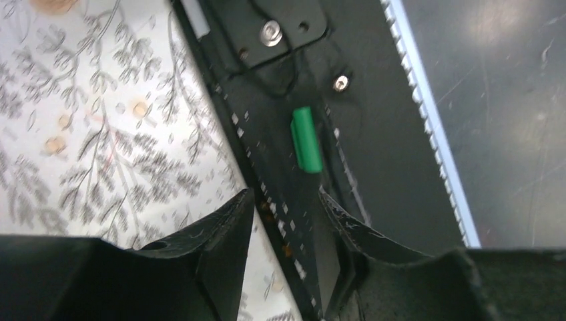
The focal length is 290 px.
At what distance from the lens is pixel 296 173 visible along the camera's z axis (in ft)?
0.653

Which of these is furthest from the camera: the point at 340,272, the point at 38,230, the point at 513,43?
the point at 38,230

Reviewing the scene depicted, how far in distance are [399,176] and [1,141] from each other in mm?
280

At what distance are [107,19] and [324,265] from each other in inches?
8.02

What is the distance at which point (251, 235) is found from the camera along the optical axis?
0.685 ft

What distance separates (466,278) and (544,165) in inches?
8.94

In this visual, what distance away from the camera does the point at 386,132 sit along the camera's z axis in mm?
192

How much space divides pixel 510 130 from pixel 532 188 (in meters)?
0.045

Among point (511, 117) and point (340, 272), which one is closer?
point (340, 272)

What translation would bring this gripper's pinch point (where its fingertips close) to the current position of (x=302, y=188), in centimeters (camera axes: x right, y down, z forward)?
(1.5, -0.1, 5.1)

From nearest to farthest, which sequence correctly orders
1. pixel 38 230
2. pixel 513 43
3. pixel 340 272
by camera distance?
pixel 340 272 < pixel 513 43 < pixel 38 230

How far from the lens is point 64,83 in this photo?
19.4 centimetres

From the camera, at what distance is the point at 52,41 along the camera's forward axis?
0.190 meters

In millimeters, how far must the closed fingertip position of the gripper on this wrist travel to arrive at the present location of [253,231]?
70

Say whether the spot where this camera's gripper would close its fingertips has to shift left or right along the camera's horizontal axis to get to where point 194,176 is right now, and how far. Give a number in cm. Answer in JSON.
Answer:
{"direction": "left", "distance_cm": 6.1}

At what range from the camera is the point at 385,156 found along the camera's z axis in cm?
19.5

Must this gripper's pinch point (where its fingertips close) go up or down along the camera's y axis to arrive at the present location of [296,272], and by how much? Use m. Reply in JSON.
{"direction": "down", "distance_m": 0.062}

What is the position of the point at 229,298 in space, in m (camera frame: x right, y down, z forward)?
(-0.018, 0.045, 0.095)

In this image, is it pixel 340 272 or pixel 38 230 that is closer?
pixel 340 272

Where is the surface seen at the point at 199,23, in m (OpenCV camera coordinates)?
(-0.055, -0.091, 0.185)

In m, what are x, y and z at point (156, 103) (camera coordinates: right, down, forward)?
(-0.087, -0.041, 0.195)

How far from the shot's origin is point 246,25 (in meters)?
0.179

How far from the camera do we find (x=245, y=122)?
0.638 ft

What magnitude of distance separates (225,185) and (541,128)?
21.9cm

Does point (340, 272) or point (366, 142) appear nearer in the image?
point (340, 272)

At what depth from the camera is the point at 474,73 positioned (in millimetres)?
186
